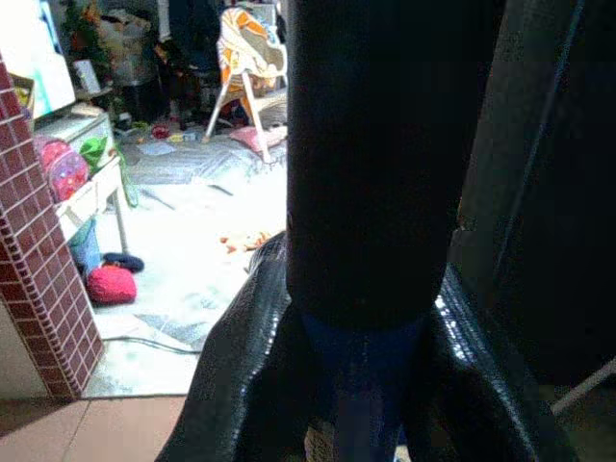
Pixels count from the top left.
Along the viewing direction, how far away is the spot at 59,264 (inches)? 34.9 inches
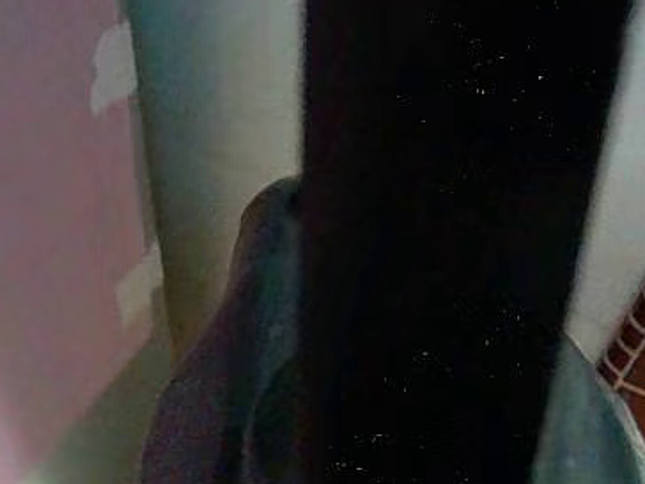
Along the viewing direction, how far away is the spot at 621,348 (inches)? 16.5 inches
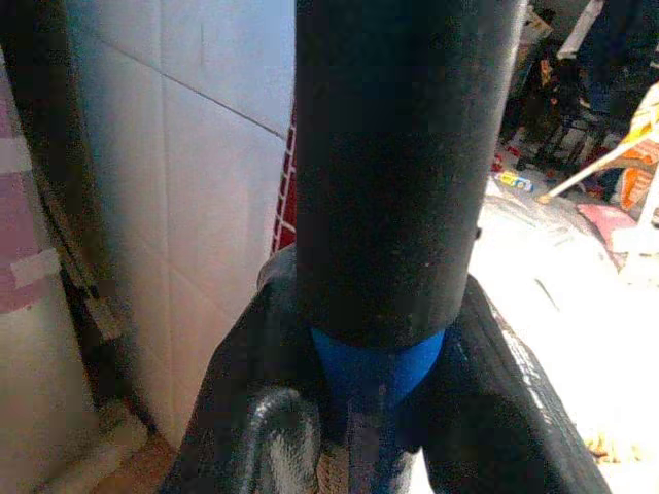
Along the viewing direction, how far away is the spot at 337,480 (inches)? 3.0 inches
